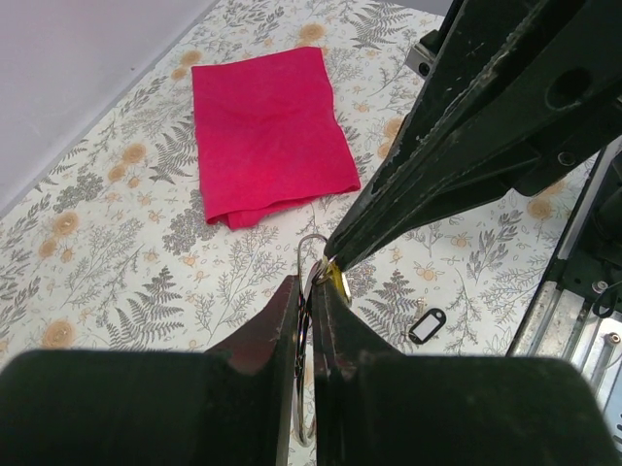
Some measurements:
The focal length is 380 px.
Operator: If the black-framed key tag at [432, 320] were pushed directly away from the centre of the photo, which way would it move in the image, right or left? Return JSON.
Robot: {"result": "right"}
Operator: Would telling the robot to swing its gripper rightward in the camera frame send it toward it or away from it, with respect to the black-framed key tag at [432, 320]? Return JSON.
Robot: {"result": "toward it"}
